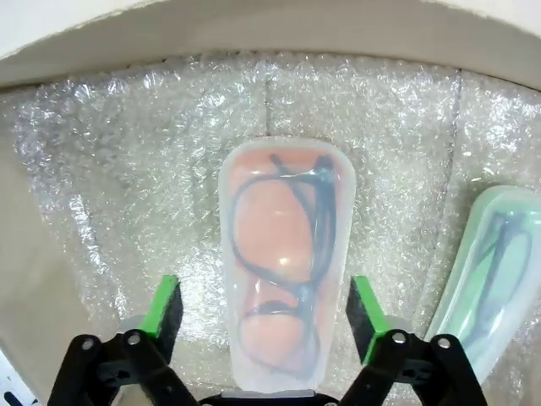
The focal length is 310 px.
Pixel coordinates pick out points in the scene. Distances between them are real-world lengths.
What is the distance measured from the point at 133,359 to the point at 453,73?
0.181 m

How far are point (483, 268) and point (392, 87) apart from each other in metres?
0.110

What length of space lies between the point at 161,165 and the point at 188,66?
5.7cm

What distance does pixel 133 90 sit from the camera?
0.149 m

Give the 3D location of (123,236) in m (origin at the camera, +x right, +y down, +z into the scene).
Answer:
(-0.096, 0.016, 0.192)

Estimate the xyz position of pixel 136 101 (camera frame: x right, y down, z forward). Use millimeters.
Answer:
(-71, -60, 151)

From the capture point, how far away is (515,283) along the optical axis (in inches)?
5.20

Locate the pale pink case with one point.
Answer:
(283, 271)

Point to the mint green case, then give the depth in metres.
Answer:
[494,271], 0.137 metres

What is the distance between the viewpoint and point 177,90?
0.145 metres

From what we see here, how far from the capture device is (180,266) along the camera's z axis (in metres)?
0.193

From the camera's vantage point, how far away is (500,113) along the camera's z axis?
122 mm

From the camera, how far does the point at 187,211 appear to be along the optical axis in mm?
175

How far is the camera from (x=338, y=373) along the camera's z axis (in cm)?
20.8

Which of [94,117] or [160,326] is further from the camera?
[94,117]

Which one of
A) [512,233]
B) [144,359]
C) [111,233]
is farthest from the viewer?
[111,233]

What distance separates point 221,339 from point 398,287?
132 mm

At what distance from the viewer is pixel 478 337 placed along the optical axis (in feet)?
0.492

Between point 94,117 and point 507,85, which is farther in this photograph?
point 94,117
